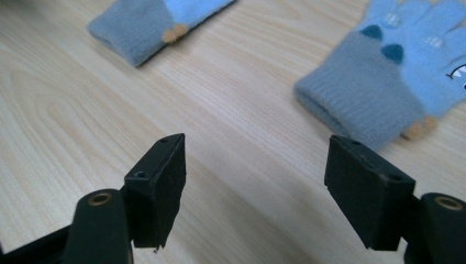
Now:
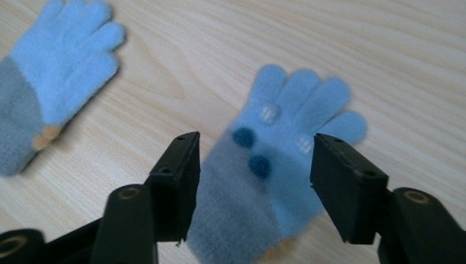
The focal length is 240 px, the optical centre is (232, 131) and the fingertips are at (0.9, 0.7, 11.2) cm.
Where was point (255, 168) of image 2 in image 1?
[389, 53]
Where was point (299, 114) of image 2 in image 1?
[420, 23]
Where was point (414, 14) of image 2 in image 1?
out of view
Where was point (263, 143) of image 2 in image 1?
[391, 39]
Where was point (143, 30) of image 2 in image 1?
out of view
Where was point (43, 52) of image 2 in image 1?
out of view
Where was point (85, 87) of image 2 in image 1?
[211, 3]
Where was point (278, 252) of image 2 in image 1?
[423, 129]
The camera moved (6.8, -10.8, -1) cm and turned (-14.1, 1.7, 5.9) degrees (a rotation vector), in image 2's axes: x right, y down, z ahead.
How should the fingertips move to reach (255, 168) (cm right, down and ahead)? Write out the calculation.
Same point in image 1: (389, 53)
Lens distortion: small
Without the rotation = (389, 53) rotated by (14.1, -1.7, -5.9) degrees = (386, -35)
Shift in y = -35 − 168 = -203 px
Pixels from centre = -35 − 131 = -166 px
Depth = (focal length × move down − pixels from centre × move ahead) ÷ shift = (240 × (-10.8) − (-166) × (-1)) ÷ (-203) = (-2592 − 166) ÷ (-203) = -2758 ÷ (-203) = 13.6 cm
Right of the camera = (x − centre x) × depth ÷ focal length = (255 − 232) × 13.6 ÷ 240 = 1.3 cm
Down from the camera = (y − centre y) × depth ÷ focal length = (168 − 131) × 13.6 ÷ 240 = 2.1 cm
From the fingertips = (right, down, depth) − fingertips = (1.3, 2.1, 13.6) − (0.9, 0.7, 11.2) = (0.4, 1.4, 2.4) cm
Between the fingers? no
